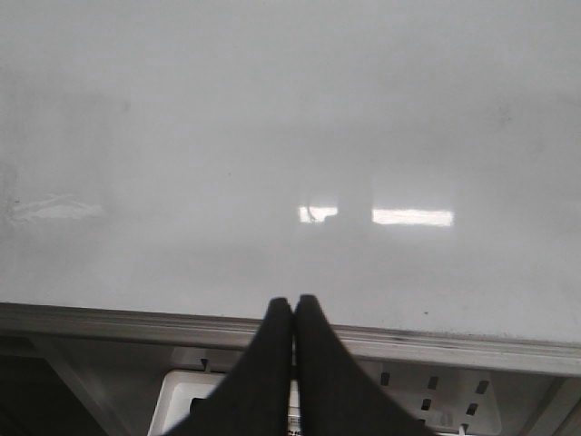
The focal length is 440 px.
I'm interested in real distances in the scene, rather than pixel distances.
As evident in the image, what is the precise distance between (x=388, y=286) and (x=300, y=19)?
16.7 cm

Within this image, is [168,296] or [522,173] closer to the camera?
[522,173]

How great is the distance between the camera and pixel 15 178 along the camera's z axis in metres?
0.30

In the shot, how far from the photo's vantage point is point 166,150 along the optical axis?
0.28 meters

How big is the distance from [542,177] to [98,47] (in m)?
0.28

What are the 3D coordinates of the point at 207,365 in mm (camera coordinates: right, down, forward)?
(-79, 142, 404)

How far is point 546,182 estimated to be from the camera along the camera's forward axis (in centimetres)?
25.2

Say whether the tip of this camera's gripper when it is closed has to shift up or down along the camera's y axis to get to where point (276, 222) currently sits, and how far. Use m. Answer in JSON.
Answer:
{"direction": "up", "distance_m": 0.024}

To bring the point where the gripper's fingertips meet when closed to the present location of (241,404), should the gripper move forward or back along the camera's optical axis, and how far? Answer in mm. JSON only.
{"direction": "back", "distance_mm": 49}

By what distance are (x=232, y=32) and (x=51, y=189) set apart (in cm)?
15.6

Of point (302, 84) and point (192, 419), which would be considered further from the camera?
point (302, 84)

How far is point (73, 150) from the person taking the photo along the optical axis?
0.952ft

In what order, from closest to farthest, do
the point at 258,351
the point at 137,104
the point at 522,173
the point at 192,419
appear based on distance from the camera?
the point at 192,419, the point at 258,351, the point at 522,173, the point at 137,104

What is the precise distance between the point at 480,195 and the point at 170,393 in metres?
0.32

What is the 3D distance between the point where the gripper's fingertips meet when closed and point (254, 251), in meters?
0.16

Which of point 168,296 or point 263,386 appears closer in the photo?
point 263,386

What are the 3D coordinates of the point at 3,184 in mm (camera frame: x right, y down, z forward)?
(-194, -16, 299)

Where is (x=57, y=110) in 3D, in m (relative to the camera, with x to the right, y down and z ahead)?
(-0.153, -0.063, 0.290)

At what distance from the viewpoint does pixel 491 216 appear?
25.7 cm

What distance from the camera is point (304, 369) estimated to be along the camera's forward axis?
0.263 feet

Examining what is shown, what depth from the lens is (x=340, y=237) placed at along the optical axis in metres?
0.27

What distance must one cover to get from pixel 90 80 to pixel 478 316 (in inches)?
10.98

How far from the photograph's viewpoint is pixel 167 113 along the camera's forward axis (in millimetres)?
280

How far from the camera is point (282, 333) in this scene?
0.09m

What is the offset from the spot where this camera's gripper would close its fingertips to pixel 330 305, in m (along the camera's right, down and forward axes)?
(0.022, 0.028, 0.155)

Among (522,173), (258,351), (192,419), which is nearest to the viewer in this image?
(192,419)

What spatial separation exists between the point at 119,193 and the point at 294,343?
0.23m
